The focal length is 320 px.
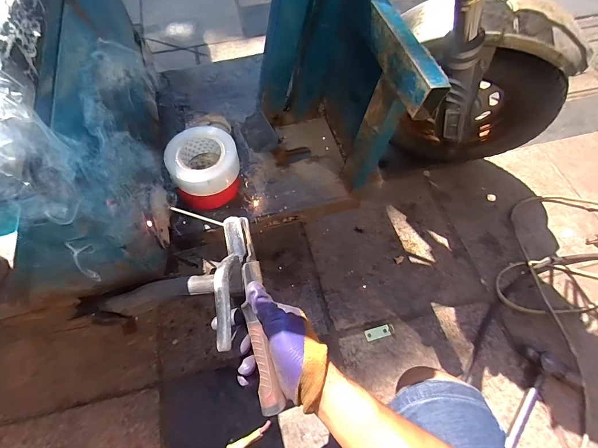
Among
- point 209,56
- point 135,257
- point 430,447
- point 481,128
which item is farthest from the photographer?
point 209,56

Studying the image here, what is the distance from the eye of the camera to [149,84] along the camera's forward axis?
73.7cm

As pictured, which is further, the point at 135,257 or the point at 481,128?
the point at 481,128

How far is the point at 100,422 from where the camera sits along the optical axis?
2.355ft

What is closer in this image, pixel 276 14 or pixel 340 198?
pixel 276 14

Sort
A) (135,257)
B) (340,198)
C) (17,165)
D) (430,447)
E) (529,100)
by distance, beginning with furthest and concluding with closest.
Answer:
(529,100) > (340,198) > (135,257) > (430,447) > (17,165)

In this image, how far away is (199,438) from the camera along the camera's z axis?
694mm

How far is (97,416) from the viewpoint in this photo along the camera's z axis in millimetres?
722

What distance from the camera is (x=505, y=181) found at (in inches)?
39.59

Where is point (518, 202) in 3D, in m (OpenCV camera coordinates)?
(0.648, -0.062, 0.960)

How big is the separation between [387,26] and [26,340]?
1007 millimetres

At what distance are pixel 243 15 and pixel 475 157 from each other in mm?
1096

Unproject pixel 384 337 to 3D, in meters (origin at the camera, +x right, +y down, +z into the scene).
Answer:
(0.205, 0.275, 0.785)

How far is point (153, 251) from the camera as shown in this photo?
53.8 cm

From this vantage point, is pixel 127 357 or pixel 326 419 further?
pixel 127 357

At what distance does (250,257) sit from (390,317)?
52.7cm

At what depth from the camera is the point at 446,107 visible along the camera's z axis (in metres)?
0.703

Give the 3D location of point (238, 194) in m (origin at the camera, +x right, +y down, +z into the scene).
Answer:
(-0.123, -0.060, 0.655)

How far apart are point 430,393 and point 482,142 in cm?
74.1

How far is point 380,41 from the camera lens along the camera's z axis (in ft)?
1.503

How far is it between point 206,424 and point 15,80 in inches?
27.72

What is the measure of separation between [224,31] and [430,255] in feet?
3.902

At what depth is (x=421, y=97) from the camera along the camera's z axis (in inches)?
15.60
